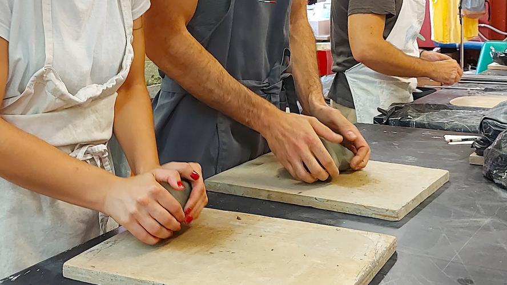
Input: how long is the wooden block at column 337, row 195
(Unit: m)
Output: 0.450 metres
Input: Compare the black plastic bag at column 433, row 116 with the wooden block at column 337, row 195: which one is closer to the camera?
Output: The wooden block
